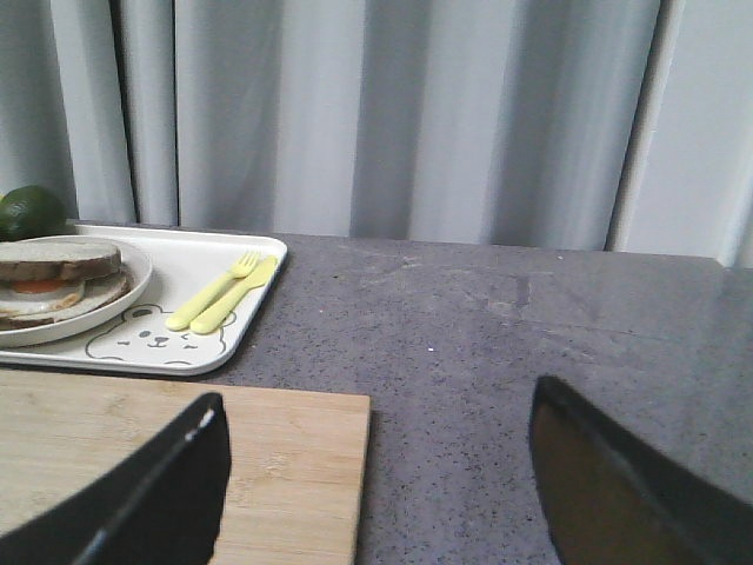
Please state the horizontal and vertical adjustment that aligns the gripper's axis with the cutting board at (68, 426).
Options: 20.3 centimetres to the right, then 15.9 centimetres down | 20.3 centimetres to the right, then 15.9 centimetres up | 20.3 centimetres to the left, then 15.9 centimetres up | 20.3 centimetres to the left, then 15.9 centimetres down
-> 20.3 centimetres to the left, then 15.9 centimetres down
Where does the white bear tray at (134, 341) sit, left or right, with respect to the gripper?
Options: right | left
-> left
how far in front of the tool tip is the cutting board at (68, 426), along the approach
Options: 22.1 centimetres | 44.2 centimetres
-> 22.1 centimetres
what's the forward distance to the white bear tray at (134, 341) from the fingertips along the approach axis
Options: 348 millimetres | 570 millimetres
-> 348 millimetres
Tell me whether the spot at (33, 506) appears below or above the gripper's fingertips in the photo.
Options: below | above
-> below
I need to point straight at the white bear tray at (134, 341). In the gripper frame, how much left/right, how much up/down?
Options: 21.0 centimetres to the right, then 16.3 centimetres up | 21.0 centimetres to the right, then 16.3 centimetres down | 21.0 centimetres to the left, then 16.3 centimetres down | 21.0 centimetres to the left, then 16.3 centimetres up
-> 21.0 centimetres to the left, then 16.3 centimetres down
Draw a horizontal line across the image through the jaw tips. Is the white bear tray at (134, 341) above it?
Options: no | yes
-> yes
